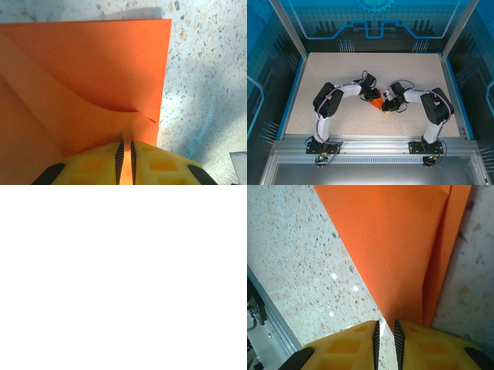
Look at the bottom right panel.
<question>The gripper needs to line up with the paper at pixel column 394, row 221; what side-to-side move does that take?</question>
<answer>right 0.002 m</answer>
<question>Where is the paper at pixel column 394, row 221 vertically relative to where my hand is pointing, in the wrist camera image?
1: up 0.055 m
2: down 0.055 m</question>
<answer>1: up 0.055 m</answer>
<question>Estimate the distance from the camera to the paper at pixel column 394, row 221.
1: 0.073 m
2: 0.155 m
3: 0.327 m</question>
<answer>1: 0.073 m</answer>
